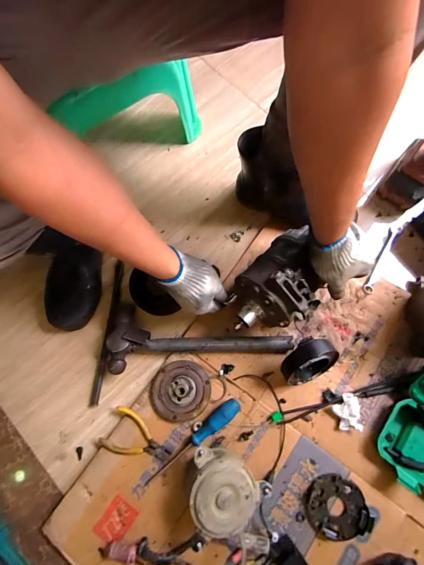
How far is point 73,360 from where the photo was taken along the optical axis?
1.854 ft

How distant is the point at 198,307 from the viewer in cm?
45.2

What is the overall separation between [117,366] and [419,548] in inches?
22.26

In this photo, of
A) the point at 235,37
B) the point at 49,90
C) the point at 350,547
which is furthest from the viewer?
the point at 350,547

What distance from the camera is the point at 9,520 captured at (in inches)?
19.71

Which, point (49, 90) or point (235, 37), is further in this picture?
point (49, 90)

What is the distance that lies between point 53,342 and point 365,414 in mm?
584

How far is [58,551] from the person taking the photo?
1.562 feet

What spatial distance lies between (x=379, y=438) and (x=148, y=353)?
42.7 cm

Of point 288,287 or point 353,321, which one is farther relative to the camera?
point 353,321

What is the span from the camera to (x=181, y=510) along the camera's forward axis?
0.49 meters

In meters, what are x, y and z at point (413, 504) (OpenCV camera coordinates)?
(0.328, 0.362, 0.492)

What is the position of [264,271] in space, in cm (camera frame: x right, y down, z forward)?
(8.1, -1.8, 46.6)

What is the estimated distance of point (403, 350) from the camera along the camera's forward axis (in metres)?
0.55

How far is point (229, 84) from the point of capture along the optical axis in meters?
0.71

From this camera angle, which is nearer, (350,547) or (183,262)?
(183,262)

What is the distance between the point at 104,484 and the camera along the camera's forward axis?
19.49 inches

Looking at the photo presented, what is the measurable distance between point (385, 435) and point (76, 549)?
0.53 meters

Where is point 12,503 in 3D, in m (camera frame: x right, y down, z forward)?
(-0.332, 0.369, 0.504)

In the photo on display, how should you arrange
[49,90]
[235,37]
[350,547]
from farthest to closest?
[350,547] > [49,90] > [235,37]

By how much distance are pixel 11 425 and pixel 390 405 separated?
2.204 feet

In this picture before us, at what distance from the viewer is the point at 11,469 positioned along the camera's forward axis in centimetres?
51.7

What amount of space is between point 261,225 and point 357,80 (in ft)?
1.26
